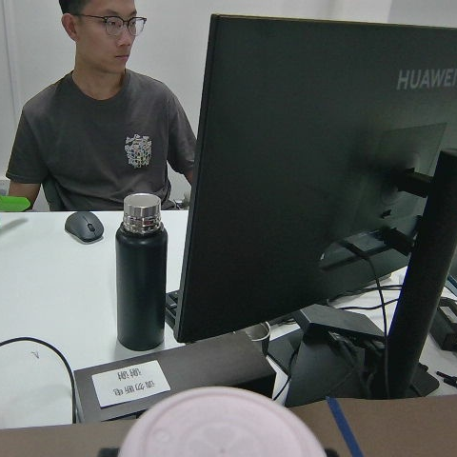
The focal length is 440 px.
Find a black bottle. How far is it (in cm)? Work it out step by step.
Position in the image: (142, 237)
Opposite edges: (116, 271), (166, 271)
Size in pixels = 166 - 116 = 50 px
Actual size ≈ 6.7 cm
Distance = focal length × actual size / size in pixels = 440 × 6.7 / 50 = 59.0 cm
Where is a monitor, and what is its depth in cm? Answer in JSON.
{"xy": [330, 118], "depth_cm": 40.4}
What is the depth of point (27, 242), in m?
0.913
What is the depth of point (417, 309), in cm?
49.6
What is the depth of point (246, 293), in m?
0.467
